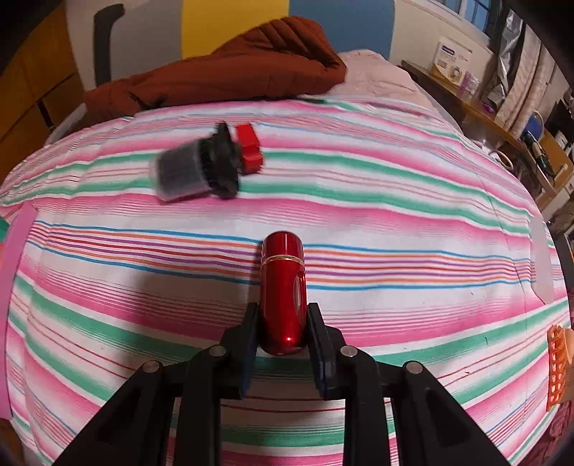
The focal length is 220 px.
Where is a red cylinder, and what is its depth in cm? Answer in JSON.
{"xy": [283, 290], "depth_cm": 10.8}
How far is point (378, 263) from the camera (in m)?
0.151
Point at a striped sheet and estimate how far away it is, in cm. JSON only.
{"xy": [413, 230], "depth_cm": 16.7}
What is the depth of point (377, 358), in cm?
11.8
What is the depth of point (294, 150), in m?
0.203
